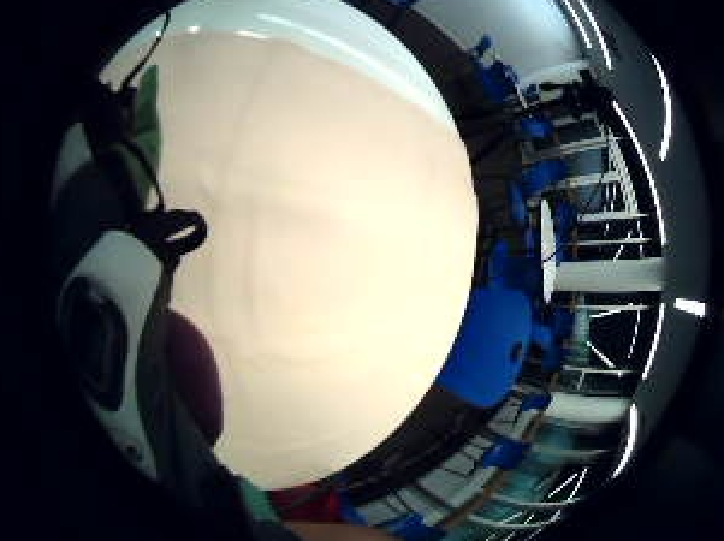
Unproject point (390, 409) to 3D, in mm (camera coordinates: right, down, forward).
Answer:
(50, 260, 282)

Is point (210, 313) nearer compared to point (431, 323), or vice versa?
point (210, 313)

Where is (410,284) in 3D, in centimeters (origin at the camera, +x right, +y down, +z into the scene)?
(7.5, 2.3, 28.0)

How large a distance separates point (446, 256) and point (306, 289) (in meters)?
0.25

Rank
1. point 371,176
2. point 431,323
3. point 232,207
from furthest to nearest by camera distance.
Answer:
1. point 431,323
2. point 371,176
3. point 232,207

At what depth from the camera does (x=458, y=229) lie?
33.2cm

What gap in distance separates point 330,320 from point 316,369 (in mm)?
69

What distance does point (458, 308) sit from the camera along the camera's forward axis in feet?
1.17

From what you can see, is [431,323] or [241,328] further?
[431,323]

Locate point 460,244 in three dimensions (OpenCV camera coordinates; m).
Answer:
(0.202, -0.054, 0.340)

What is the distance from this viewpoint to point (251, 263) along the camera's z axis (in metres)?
0.17

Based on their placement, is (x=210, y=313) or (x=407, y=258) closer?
(x=210, y=313)

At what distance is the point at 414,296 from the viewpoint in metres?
0.29

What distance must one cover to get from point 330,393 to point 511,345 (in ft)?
2.09

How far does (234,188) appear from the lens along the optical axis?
154 mm

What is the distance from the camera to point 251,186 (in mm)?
162

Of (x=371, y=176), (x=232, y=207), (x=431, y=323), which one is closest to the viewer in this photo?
(x=232, y=207)

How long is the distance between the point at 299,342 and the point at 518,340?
2.314ft

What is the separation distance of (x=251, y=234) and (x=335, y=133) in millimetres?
161

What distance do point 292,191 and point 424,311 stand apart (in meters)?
0.27

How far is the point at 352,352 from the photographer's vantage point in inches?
9.45

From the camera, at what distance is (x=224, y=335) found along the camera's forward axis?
16.5 centimetres

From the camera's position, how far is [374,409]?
264mm
